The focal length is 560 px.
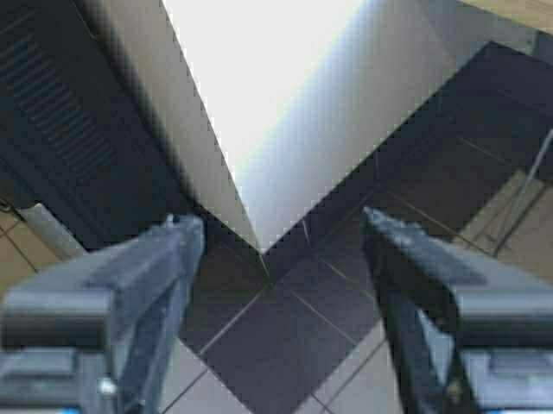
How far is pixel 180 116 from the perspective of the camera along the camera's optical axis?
1.02 metres

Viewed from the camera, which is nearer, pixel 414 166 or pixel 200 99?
pixel 200 99

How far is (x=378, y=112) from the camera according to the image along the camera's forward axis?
4.233 feet

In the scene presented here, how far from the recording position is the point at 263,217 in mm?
1214

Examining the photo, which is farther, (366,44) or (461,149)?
(461,149)

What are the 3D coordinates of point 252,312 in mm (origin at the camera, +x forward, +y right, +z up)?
(1404, -126, -307)

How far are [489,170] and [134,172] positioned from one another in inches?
36.92

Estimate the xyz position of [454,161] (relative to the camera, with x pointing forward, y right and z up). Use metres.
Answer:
(1.566, 0.426, 0.083)

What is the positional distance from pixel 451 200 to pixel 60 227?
96.5cm

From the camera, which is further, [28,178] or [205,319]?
[205,319]

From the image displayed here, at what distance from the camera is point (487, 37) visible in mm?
1464

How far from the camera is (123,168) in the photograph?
1176 millimetres

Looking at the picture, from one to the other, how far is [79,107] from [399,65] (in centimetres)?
66.7

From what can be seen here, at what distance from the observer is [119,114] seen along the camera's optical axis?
1086 mm

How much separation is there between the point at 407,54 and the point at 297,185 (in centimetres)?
37.6

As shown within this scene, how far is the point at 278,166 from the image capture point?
1.13 m

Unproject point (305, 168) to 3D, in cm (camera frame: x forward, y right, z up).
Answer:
(121.6, 0.5, 4.9)

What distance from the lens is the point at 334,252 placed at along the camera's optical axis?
4.798ft

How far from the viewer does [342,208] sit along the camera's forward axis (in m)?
1.47

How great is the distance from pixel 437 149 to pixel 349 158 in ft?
1.28

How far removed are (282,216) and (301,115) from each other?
281 millimetres
